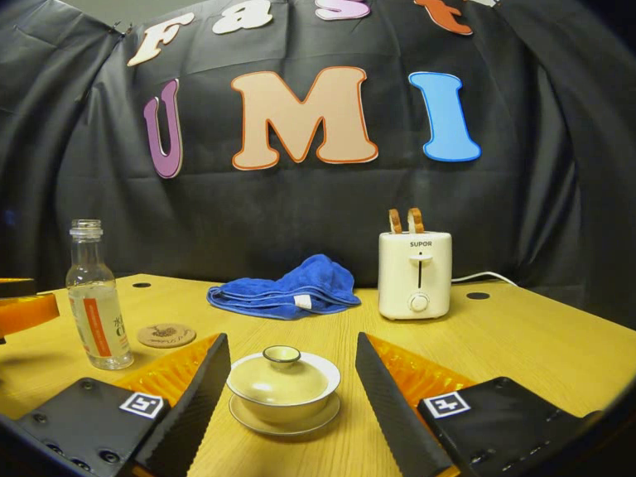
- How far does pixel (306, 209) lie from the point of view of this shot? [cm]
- 69.3 cm
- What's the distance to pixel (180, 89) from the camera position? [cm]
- 64.3 cm
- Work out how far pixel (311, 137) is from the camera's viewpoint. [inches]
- 25.7 in
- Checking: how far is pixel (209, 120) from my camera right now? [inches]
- 25.6 in
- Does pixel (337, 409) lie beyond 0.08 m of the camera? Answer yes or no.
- yes
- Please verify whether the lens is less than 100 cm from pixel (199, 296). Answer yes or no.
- yes
